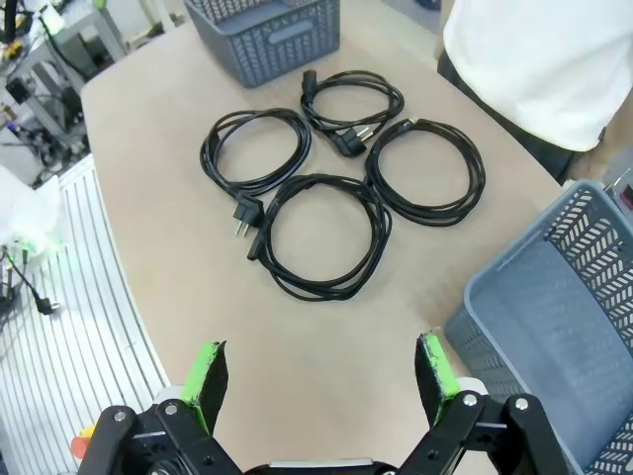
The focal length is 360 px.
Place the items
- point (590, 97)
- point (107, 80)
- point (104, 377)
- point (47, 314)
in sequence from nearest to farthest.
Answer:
point (590, 97)
point (104, 377)
point (47, 314)
point (107, 80)

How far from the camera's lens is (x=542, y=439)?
0.070 metres

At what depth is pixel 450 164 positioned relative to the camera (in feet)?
1.560

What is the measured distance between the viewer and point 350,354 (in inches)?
15.26

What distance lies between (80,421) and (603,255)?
0.856 metres

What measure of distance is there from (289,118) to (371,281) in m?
0.282

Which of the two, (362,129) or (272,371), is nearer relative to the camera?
(272,371)

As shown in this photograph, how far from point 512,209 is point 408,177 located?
0.152m

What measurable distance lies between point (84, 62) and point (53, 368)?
6.127 feet

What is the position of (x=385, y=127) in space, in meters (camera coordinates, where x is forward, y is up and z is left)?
(0.514, 0.177, -0.103)

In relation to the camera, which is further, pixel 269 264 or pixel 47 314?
pixel 47 314

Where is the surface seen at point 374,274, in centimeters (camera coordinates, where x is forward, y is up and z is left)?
(42.2, -3.6, -6.8)

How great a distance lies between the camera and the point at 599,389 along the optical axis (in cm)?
32.2

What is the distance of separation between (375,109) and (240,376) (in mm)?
431

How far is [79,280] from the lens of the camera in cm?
62.3

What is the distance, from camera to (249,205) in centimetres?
44.1

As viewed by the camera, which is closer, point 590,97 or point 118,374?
point 590,97

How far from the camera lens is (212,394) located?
0.373ft

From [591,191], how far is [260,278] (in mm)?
402

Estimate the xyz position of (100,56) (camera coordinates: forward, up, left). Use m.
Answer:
(1.632, 1.107, 1.280)

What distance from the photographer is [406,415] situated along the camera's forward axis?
0.352 m

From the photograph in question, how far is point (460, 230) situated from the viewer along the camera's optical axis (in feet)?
1.423

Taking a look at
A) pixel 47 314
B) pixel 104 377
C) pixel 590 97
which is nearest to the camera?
pixel 590 97
